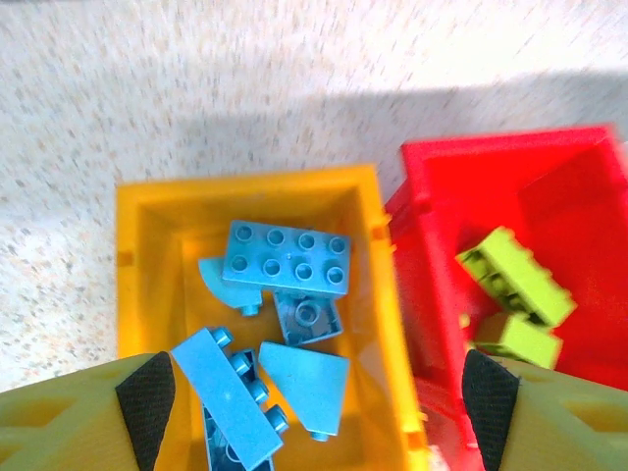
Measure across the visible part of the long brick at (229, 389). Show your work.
Actual size: about 6.3 cm
Edge pixels: (193, 334), (272, 454)
Size in pixels = sqrt((272 - 193)^2 + (454 - 334)^2) = 144 px
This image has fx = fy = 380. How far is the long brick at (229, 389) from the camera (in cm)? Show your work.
Distance from the camera = focal length * actual size / size in pixels = 380 * 6.3 / 144 = 16.6 cm
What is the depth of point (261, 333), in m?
0.232
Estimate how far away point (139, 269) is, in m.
0.164
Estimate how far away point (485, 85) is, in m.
0.298
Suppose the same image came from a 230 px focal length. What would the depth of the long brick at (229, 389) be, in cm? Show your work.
Distance from the camera = focal length * actual size / size in pixels = 230 * 6.3 / 144 = 10.1 cm
